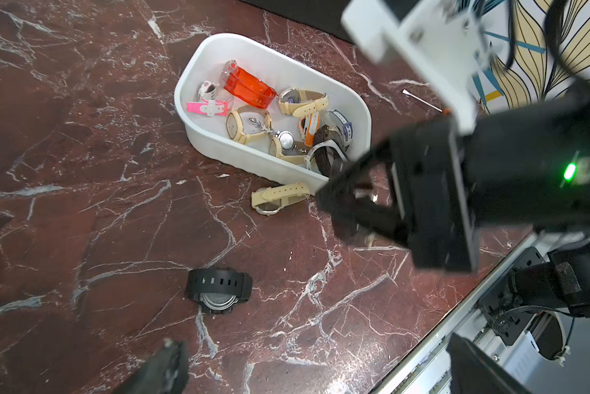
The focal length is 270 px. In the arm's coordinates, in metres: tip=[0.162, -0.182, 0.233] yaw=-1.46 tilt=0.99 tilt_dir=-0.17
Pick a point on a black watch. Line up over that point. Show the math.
Black watch: at (218, 290)
Where the gripper would land: (232, 344)
Offset right in the picture ≈ -0.025 m
Offset up in the picture ≈ 0.040 m
Picture right, in the arm's axes = (cos(yaw), sin(yaw)) = (cos(-1.46), sin(-1.46)) = (0.111, -0.994)
Picture up, in the arm's axes = (-sin(yaw), cos(yaw)) = (0.994, 0.111)
Move = offset right · picture right + offset up · picture up = -0.025 · (0.111, -0.994) + 0.040 · (0.994, 0.111) = (0.037, 0.029) m
Target = tip + move = (0.162, -0.182) + (0.037, 0.029) = (0.199, -0.153) m
Distance to move = √(0.037² + 0.029²) = 0.047 m
Lined up already (within 0.02 m)? 0.047 ≥ 0.02, so no
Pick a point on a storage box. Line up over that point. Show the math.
Storage box: at (224, 150)
Where the gripper would land: (232, 344)
Offset right in the picture ≈ -0.039 m
Offset up in the picture ≈ 0.190 m
Picture right, in the arm's axes = (cos(yaw), sin(yaw)) = (cos(-1.46), sin(-1.46)) = (0.111, -0.994)
Picture up, in the arm's axes = (-sin(yaw), cos(yaw)) = (0.994, 0.111)
Move = offset right · picture right + offset up · picture up = -0.039 · (0.111, -0.994) + 0.190 · (0.994, 0.111) = (0.185, 0.060) m
Target = tip + move = (0.162, -0.182) + (0.185, 0.060) = (0.347, -0.122) m
Distance to move = √(0.185² + 0.060²) = 0.194 m
Lined up already (within 0.02 m)? 0.194 ≥ 0.02, so no
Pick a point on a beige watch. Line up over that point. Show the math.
Beige watch: at (280, 198)
Where the gripper would land: (232, 344)
Offset right in the picture ≈ 0.040 m
Offset up in the picture ≈ 0.162 m
Picture right, in the arm's axes = (cos(yaw), sin(yaw)) = (cos(-1.46), sin(-1.46)) = (0.111, -0.994)
Picture up, in the arm's axes = (-sin(yaw), cos(yaw)) = (0.994, 0.111)
Move = offset right · picture right + offset up · picture up = 0.040 · (0.111, -0.994) + 0.162 · (0.994, 0.111) = (0.165, -0.022) m
Target = tip + move = (0.162, -0.182) + (0.165, -0.022) = (0.327, -0.204) m
Distance to move = √(0.165² + (-0.022)²) = 0.166 m
Lined up already (within 0.02 m)? 0.166 ≥ 0.02, so no
